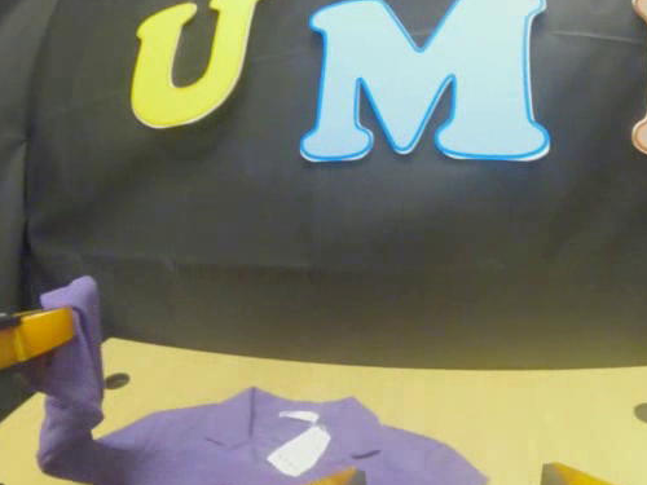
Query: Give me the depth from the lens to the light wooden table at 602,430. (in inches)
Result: Around 14.3 inches.
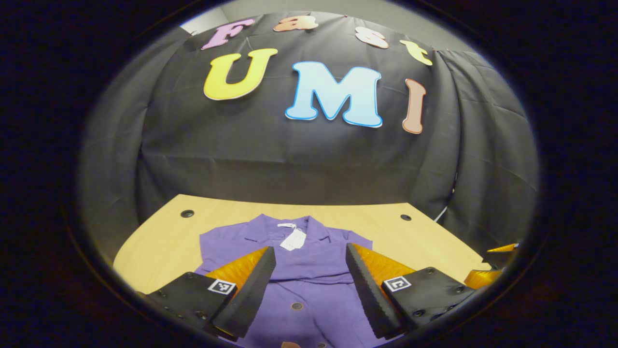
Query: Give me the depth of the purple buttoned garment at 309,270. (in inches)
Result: Around 10.4 inches.
